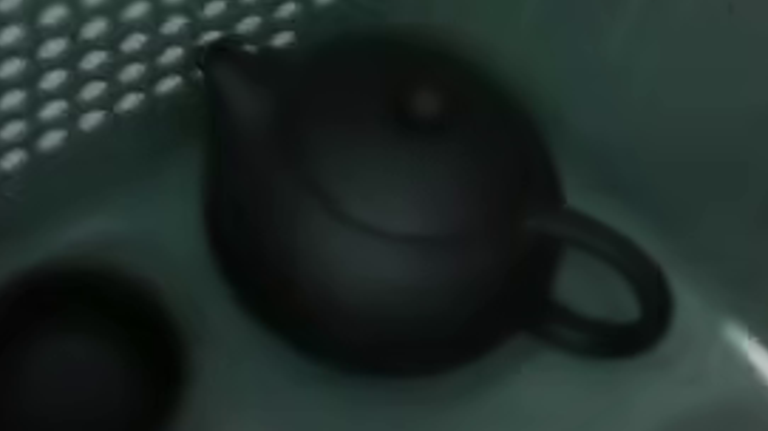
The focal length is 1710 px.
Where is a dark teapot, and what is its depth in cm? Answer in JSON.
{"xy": [389, 219], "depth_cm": 35.3}
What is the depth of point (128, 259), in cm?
38.6
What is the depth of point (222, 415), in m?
0.371
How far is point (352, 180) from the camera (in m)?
0.357
